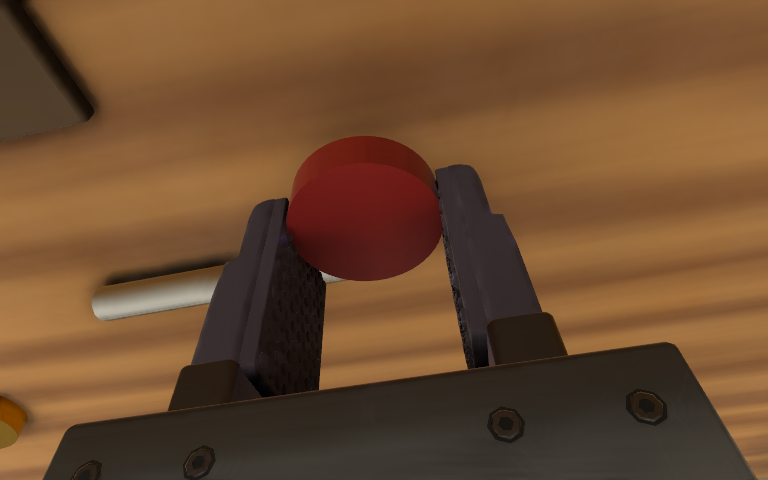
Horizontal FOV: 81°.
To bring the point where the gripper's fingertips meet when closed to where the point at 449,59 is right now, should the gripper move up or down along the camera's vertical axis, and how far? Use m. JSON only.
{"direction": "up", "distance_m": 0.056}

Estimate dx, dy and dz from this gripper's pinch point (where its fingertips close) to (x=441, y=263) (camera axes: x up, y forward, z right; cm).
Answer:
(-1.3, 7.6, 2.9)

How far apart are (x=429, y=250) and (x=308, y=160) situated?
1.56 inches

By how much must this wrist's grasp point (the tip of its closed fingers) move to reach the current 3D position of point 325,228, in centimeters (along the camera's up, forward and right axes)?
(0.1, -1.7, -1.2)

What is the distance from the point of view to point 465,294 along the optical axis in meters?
0.09

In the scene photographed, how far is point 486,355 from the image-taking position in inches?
3.27

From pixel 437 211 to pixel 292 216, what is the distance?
0.118 ft

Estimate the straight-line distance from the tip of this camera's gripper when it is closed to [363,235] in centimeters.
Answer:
1.5

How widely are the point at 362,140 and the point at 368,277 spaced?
0.130 feet

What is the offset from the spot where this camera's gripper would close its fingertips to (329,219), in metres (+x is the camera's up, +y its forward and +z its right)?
(0.003, -0.019, -0.011)

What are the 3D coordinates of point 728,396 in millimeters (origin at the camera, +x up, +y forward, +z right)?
(-108, 310, 239)

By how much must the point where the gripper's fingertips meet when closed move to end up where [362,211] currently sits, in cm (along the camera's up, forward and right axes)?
(0.5, -2.0, -0.3)

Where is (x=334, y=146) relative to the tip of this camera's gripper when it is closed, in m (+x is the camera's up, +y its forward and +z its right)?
(0.021, -0.023, -0.009)

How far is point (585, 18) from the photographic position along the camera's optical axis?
13.7 cm

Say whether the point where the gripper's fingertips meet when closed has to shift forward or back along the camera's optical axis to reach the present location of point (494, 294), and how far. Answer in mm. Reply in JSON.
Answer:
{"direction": "back", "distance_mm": 49}

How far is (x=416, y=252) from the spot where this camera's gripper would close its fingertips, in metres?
0.02

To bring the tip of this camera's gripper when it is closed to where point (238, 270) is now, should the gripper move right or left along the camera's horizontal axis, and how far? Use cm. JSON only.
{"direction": "left", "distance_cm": 3.0}

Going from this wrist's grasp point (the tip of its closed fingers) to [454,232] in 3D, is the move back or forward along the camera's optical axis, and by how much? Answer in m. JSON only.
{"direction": "back", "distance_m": 0.034}

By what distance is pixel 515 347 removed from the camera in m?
0.07

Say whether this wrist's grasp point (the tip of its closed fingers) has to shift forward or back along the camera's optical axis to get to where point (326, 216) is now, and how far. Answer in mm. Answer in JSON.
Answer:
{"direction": "back", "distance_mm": 20}
